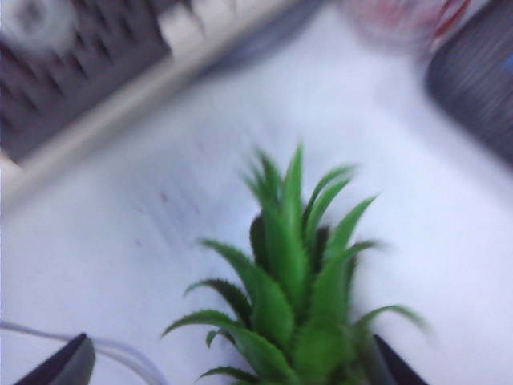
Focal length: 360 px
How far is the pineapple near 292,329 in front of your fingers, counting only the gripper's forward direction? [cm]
About 3.3 centimeters along the axis.
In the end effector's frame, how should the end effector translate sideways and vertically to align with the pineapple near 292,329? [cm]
The alignment correction needed for the pineapple near 292,329 in the gripper's frame is 2.0 centimeters right and 3.4 centimeters down.
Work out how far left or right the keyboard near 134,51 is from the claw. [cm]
7.4 centimeters left to line up with the keyboard near 134,51.
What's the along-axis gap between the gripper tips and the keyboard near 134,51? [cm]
17.9 centimeters or so.
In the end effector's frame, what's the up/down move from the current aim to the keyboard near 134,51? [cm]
I'd say 4.6 centimeters up.
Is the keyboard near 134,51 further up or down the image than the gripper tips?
In the image, the keyboard near 134,51 appears further up.
